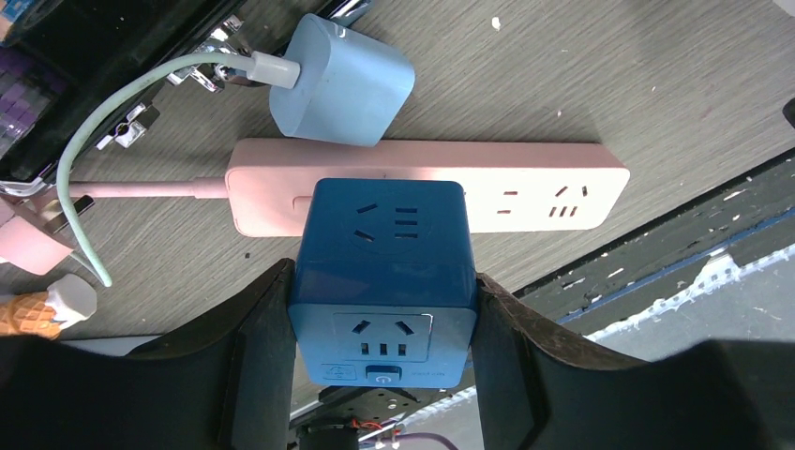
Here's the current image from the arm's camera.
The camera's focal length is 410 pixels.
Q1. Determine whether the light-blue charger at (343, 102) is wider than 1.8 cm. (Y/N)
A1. Y

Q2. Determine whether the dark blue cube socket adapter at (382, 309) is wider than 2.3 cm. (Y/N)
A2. Y

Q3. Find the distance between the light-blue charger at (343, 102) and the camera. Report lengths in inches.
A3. 6.0 in

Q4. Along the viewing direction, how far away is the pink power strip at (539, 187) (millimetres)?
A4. 207 mm

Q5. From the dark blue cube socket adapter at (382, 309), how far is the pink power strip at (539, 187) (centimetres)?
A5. 12.5 cm

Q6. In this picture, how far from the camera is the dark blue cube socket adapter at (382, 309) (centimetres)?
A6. 12.1 cm

